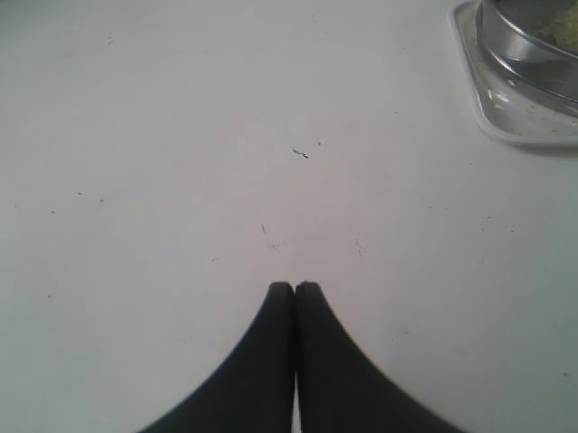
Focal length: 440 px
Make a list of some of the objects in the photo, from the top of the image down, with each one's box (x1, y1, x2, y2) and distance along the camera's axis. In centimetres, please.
1. metal bowl: [476, 0, 578, 116]; 32.5 cm
2. clear plastic tray: [449, 2, 578, 148]; 32.9 cm

